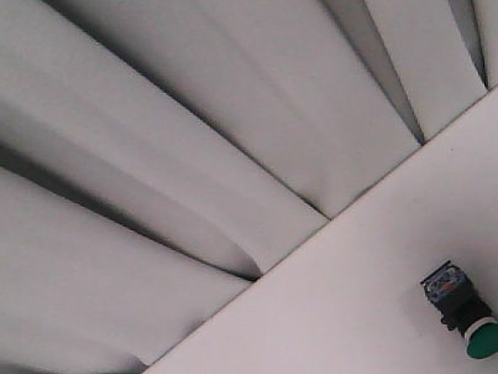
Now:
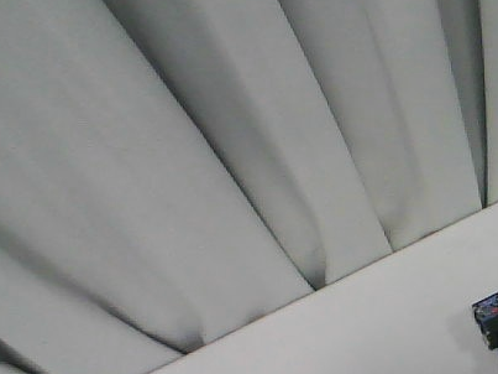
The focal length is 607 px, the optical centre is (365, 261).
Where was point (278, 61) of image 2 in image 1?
[69, 77]
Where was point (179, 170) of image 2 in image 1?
[10, 229]
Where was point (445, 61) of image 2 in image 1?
[310, 4]
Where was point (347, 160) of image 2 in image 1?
[227, 153]
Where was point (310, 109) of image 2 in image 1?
[147, 116]
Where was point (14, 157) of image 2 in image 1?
out of view
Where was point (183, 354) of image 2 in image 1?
out of view
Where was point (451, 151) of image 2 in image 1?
[359, 103]
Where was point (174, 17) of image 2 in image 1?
out of view
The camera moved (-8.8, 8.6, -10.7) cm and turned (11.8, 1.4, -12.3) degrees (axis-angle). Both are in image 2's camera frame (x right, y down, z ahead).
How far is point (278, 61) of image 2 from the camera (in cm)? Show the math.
In image 1: (69, 77)
Lens distortion: small
Without the rotation = (69, 77) rotated by (-11.8, -1.4, 12.3) degrees = (97, 148)
Shift in x = 97 - 278 = -181 px
Pixels from centre = 97 - 365 = -268 px
Depth = (focal length × move right - pixels from centre × move ahead) / shift = (607 × (-8.8) - (-268) × (-10.7)) / (-181) = (-5341.6 - 2867.6) / (-181) = -8209.2 / (-181) = 45.4 cm
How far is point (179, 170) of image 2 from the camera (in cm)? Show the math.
In image 1: (10, 229)
Lens distortion: small
Without the rotation = (10, 229) rotated by (-11.8, -1.4, 12.3) degrees = (-7, 276)
Shift in x = -7 - 179 = -186 px
Pixels from centre = -7 - 365 = -372 px
Depth = (focal length × move right - pixels from centre × move ahead) / shift = (607 × (-8.8) - (-372) × (-10.7)) / (-186) = (-5341.6 - 3980.4) / (-186) = -9322 / (-186) = 50.1 cm
